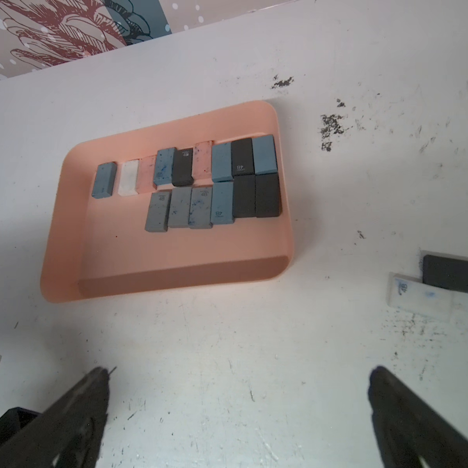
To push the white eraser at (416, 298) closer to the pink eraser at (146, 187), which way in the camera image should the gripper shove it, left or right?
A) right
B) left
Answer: B
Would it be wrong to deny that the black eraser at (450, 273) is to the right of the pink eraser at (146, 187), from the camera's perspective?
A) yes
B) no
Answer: A
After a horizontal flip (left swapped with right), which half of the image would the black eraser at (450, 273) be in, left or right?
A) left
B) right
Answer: A
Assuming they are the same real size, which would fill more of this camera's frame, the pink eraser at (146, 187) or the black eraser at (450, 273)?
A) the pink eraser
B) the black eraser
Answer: B
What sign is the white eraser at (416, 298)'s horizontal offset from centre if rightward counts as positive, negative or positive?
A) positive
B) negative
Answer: A
